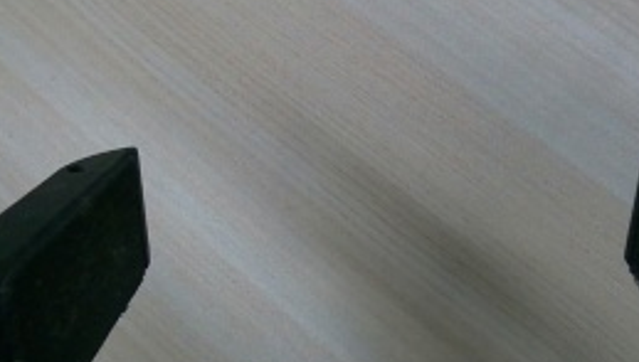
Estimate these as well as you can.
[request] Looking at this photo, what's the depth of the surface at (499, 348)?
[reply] 14.3 centimeters.
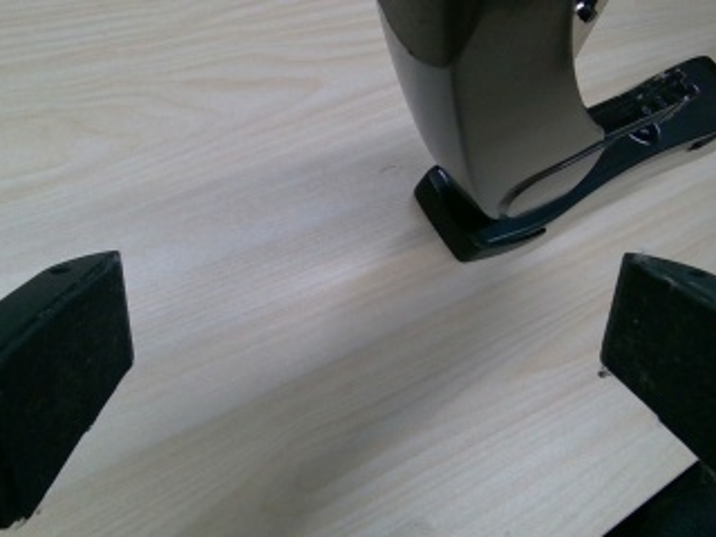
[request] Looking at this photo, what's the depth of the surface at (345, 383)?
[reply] 19.0 centimeters.
